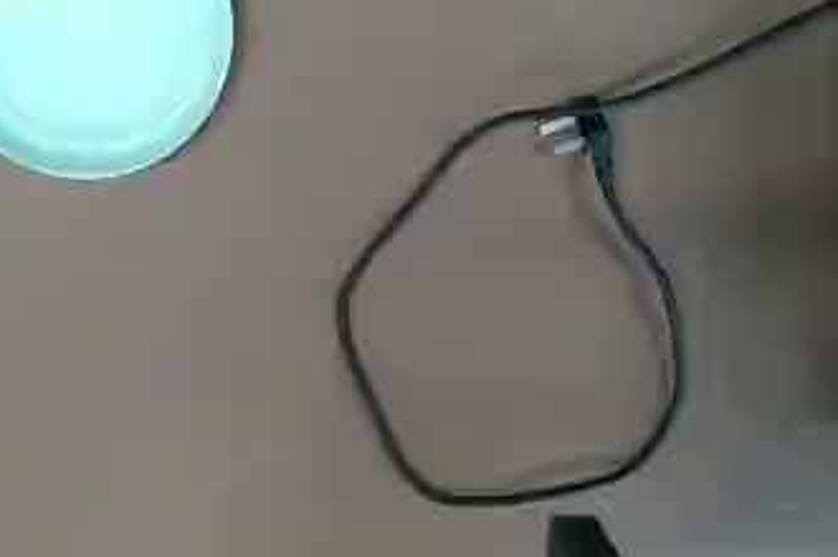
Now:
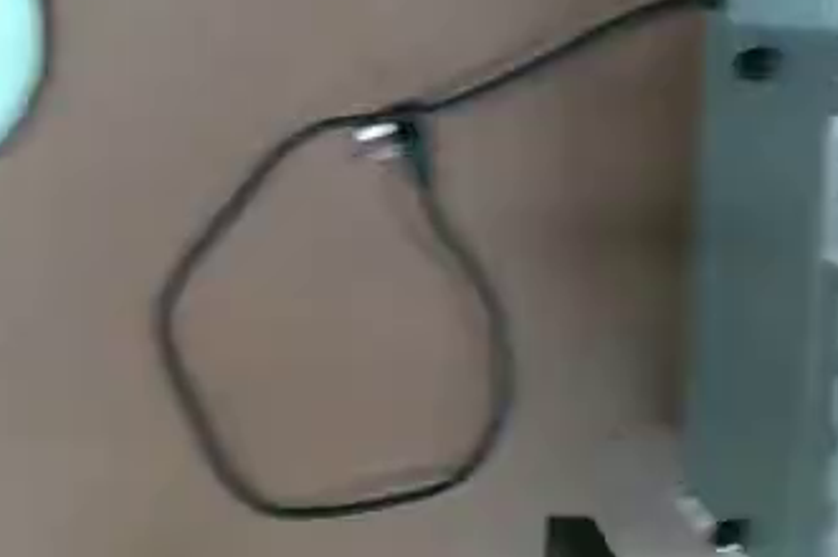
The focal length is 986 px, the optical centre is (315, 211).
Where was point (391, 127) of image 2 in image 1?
[570, 121]
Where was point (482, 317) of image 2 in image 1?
[657, 309]
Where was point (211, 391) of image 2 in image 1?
[388, 380]
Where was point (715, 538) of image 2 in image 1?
out of view
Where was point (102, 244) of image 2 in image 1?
[286, 236]
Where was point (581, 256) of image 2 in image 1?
[758, 249]
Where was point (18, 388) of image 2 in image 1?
[202, 376]
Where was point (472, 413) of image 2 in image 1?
[645, 405]
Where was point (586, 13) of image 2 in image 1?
[769, 6]
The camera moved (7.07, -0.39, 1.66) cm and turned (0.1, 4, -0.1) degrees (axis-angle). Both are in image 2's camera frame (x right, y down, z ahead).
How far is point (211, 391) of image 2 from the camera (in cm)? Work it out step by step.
In image 1: (388, 380)
Lens distortion: small
Without the rotation = (388, 380) rotated by (-0.1, -4, 0.1) degrees = (319, 381)
Parallax in x = 319 - 211 = 108 px
Pixels from centre = 319 - 315 = 4 px
Depth = (focal length * move right - pixels from centre * move ahead) / parallax = (986 * 7.07 - 4 * 1.66) / 108 = (6971.02 - 6.64) / 108 = 6964.38 / 108 = 64.5 cm
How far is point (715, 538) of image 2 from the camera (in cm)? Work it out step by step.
In image 1: out of view, so can't triangulate
Estimated depth ≈ 58.5 cm
